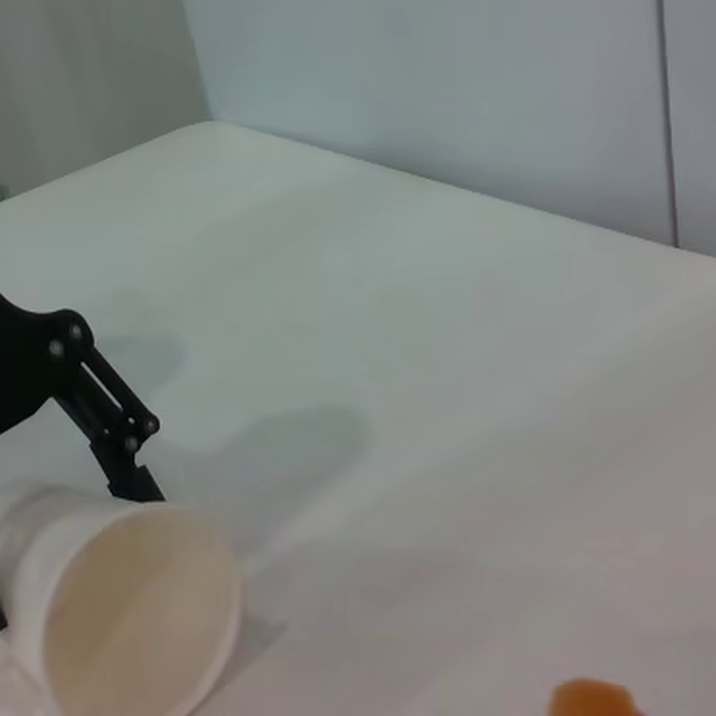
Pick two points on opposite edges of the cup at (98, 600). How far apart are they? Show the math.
Physical size: about 7.9 cm
Endpoints: (0, 600), (241, 600)
Size in the image = 241 - 0 = 241 px
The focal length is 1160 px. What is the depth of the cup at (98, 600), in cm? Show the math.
Depth = focal length * physical size / size in the image = 1160 * 7.9 / 241 = 38.0 cm
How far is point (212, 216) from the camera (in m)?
0.741
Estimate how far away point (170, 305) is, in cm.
64.0
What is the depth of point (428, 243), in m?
0.644
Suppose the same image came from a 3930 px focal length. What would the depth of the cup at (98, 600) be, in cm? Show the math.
Depth = focal length * physical size / size in the image = 3930 * 7.9 / 241 = 128.8 cm
